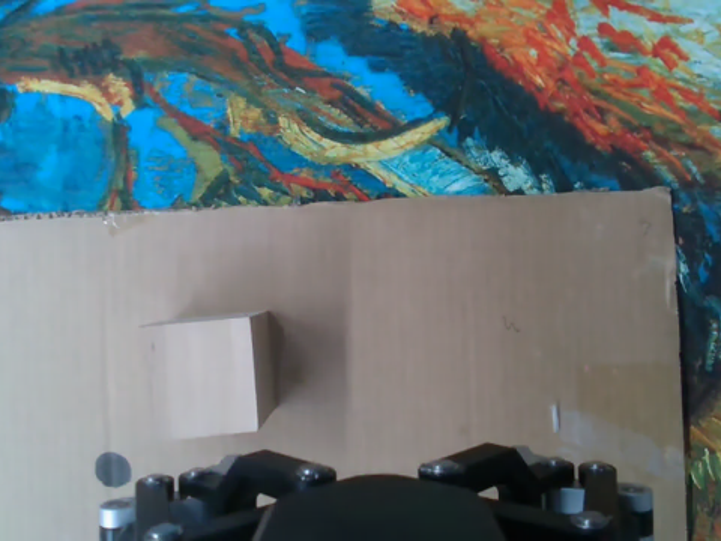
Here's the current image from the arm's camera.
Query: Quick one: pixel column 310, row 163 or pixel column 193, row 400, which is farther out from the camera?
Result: pixel column 310, row 163
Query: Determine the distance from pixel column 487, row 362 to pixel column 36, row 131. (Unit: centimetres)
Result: ~31.9 centimetres
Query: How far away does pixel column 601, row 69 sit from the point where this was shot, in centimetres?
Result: ~41.3 centimetres
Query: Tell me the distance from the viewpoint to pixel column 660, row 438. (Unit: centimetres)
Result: ~40.6 centimetres
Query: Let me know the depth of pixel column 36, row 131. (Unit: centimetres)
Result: ~44.1 centimetres
